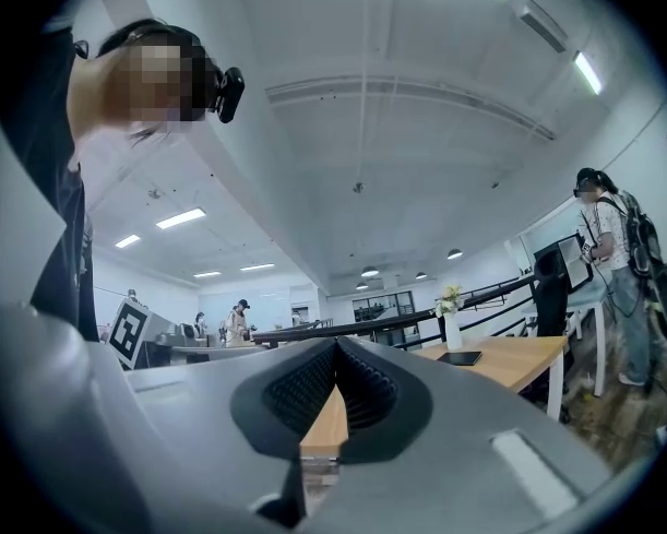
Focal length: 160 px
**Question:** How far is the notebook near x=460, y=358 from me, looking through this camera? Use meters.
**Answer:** Roughly 0.68 m

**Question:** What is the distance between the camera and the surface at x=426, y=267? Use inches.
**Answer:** Roughly 250 in

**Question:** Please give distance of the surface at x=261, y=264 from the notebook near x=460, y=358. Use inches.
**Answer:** Roughly 221 in

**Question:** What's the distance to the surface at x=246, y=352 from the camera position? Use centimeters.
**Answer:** Roughly 15 cm

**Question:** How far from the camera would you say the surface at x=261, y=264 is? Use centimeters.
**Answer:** Roughly 534 cm

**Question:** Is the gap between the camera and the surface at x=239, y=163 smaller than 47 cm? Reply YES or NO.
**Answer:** NO

